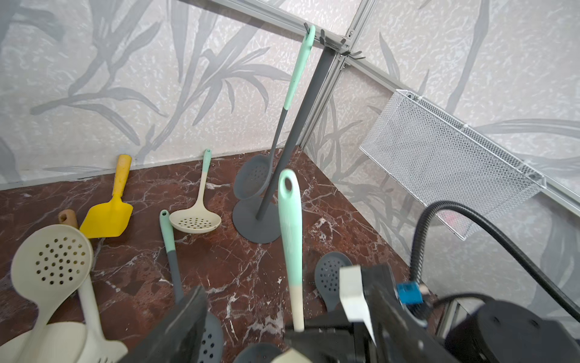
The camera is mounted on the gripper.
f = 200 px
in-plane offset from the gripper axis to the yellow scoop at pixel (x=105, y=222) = 343 millimeters to the left, 150 millimeters down.
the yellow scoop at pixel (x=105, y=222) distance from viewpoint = 381 millimeters.
